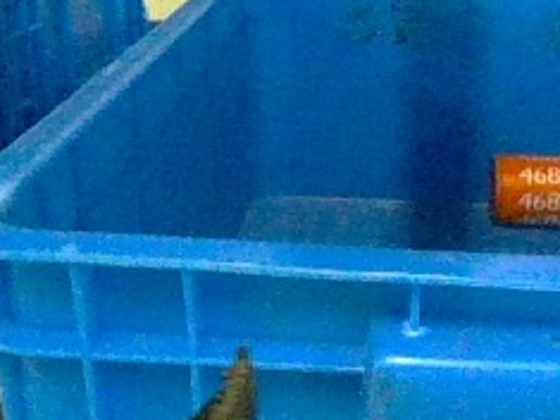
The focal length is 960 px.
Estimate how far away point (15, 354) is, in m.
0.228
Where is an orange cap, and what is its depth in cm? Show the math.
Pixel: (556, 189)
Edge pixels: (554, 228), (557, 157)
Apparent size = √((557 − 554)² + (228 − 157)²) = 71 px
True size ≈ 4.5 cm
Depth = focal length × true size / apparent size = 960 × 4.5 / 71 = 60.8 cm
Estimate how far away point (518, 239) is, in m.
0.595
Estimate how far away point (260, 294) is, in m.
0.219
